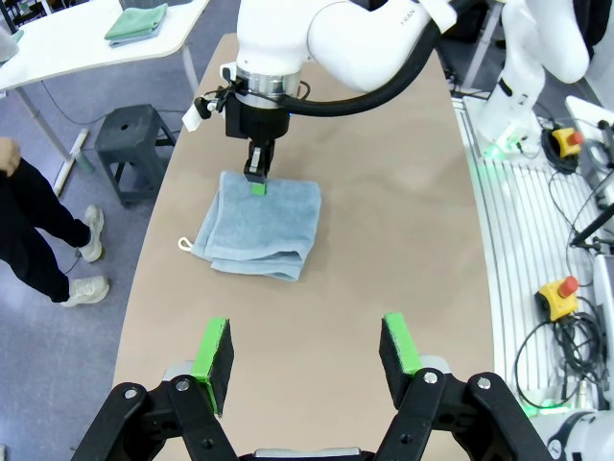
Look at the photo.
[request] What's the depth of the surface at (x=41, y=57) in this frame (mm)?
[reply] 915
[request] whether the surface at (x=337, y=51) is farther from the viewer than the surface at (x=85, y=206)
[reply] No
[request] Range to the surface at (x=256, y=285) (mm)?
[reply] 538
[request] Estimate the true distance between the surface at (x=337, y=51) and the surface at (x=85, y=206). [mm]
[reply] 1790
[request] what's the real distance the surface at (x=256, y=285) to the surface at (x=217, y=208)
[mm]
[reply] 160
